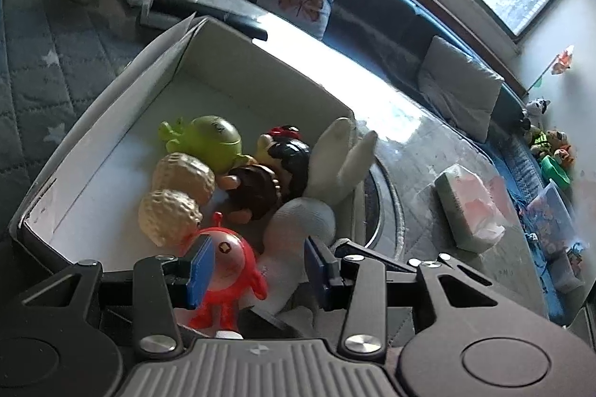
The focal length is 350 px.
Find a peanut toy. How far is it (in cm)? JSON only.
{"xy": [176, 200], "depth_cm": 21.6}
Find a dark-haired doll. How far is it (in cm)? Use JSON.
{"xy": [282, 157], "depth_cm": 27.8}
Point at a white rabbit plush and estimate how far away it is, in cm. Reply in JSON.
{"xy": [329, 176], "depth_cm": 27.8}
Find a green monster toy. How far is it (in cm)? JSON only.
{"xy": [211, 141], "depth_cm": 25.5}
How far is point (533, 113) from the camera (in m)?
1.957
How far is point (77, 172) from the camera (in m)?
0.192
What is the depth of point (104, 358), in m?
0.053
